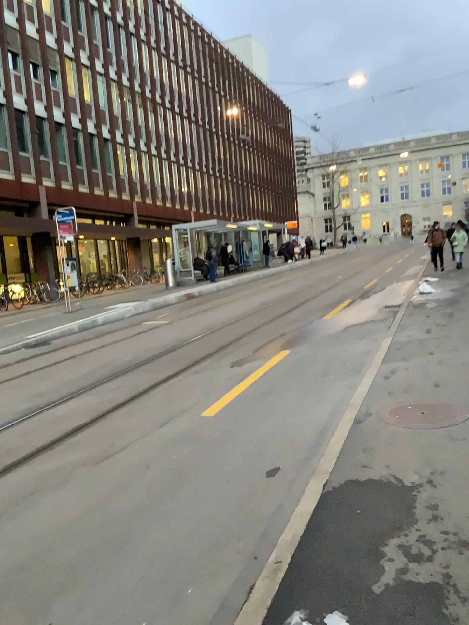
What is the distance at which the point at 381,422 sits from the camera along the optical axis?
4363 millimetres

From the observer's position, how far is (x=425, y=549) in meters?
2.55

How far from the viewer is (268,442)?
446 centimetres

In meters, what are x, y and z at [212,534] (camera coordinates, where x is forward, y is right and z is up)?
(3.11, -0.12, -1.37)

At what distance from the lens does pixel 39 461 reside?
453 centimetres

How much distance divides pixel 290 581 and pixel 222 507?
1017 millimetres

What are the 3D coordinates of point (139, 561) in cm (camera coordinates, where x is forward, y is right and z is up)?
(292, -53, -144)

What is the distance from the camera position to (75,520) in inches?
137

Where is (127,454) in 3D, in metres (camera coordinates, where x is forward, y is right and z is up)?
(4.56, -0.93, -1.30)

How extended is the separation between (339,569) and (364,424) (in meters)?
1.98

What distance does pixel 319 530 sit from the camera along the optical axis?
2.88 meters

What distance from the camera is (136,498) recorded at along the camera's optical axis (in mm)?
3713

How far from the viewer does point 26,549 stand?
124 inches

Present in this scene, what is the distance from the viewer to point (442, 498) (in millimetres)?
3006

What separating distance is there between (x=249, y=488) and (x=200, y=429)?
139 cm
